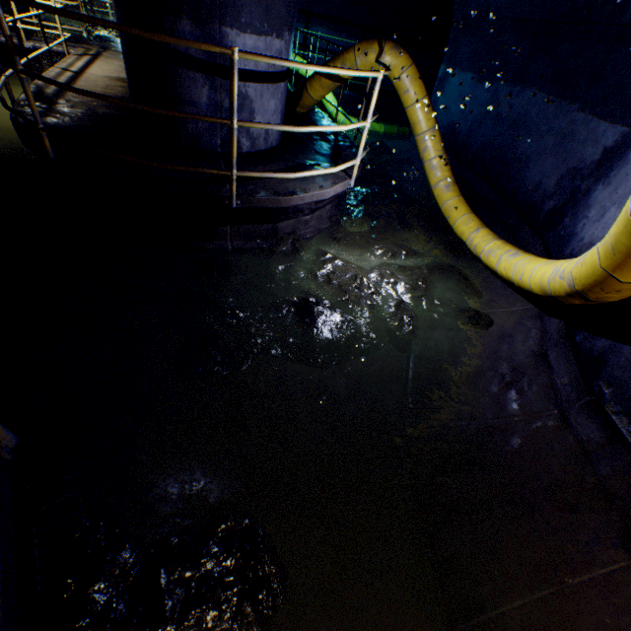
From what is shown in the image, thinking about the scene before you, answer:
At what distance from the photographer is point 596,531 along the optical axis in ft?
7.04

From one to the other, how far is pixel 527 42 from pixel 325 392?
7.51m

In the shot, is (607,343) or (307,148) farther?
(307,148)

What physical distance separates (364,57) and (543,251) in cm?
411

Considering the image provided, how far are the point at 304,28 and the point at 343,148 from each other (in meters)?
7.91

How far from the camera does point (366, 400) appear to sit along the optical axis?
3027 millimetres

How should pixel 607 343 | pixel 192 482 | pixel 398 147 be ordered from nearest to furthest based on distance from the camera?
pixel 192 482, pixel 607 343, pixel 398 147

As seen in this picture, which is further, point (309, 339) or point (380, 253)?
point (380, 253)

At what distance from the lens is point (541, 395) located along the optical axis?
2900 mm

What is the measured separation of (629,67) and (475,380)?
4.54 metres

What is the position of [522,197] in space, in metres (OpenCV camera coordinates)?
(3.75, -2.14, 5.73)

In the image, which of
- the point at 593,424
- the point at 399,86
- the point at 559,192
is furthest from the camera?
the point at 399,86

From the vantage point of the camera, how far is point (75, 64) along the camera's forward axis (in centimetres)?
624

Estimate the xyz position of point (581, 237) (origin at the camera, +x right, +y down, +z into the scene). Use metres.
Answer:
(3.38, -1.00, 4.01)

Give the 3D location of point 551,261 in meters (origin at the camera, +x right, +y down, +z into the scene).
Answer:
(2.46, -0.56, 3.29)

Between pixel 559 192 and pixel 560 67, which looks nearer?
pixel 559 192

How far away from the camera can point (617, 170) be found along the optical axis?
3807 mm

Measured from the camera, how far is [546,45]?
5477 millimetres

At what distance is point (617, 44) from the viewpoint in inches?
167

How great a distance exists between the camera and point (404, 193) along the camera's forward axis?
20.8 feet

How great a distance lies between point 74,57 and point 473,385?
9.70 metres

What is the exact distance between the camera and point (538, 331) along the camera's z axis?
3.55 meters

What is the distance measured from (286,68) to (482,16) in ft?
17.9
